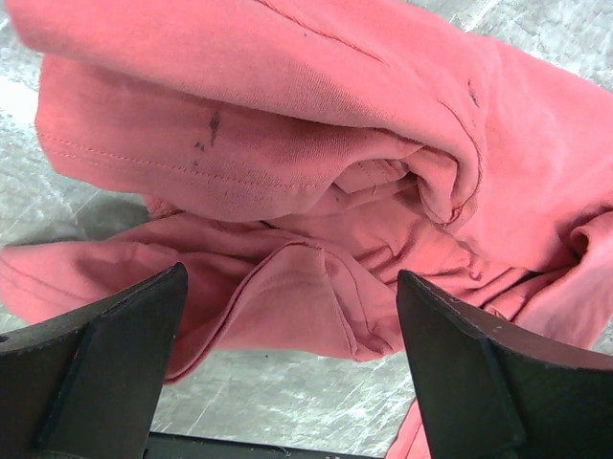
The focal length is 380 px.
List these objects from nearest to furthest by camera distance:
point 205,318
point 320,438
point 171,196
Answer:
point 171,196 < point 205,318 < point 320,438

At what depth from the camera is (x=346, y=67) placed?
119 mm

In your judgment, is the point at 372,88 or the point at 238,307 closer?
the point at 372,88

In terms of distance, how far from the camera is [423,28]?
0.484 ft

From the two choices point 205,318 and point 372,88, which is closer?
point 372,88

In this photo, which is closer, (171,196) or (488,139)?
(171,196)

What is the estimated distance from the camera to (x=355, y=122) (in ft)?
0.406

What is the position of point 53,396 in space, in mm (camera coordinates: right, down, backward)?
(-49, 32, -72)

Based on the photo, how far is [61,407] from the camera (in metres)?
0.074

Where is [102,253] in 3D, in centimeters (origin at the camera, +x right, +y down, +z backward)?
(-8.4, 0.9, -15.4)

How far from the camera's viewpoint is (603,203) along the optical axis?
0.827ft

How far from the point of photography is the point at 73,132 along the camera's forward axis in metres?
0.123

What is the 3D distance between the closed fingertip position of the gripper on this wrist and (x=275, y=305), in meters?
0.029

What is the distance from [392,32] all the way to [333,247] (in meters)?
0.101

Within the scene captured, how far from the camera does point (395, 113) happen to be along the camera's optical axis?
0.413 ft

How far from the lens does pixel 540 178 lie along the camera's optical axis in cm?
21.1

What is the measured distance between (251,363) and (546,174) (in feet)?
0.700

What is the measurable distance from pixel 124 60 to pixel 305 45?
0.168 ft

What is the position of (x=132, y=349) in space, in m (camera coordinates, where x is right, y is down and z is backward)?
(-0.048, 0.033, -0.104)

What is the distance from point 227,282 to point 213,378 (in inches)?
4.20

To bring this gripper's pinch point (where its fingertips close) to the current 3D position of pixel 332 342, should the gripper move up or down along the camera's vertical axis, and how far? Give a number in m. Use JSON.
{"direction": "down", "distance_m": 0.037}

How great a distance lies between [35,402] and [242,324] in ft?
0.343

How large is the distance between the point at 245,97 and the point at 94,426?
3.65 inches

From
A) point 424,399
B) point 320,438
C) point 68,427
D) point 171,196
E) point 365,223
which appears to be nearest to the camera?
point 68,427

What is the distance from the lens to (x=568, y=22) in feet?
0.682

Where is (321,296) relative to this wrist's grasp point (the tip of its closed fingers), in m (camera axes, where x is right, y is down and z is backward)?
(0.014, 0.013, -0.027)

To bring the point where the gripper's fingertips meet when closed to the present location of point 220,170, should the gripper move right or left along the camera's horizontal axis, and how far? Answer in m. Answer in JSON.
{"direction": "left", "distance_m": 0.024}
